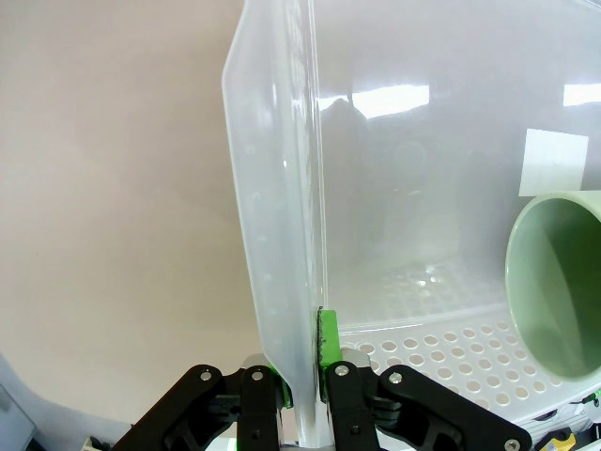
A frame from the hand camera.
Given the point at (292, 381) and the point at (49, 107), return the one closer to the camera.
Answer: The point at (292, 381).
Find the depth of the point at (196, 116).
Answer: 159 millimetres.
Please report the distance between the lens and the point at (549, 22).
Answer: 127 millimetres.
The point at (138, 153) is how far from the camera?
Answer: 170 millimetres.
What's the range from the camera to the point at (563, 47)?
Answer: 131 millimetres.
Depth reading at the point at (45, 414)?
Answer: 359 millimetres.
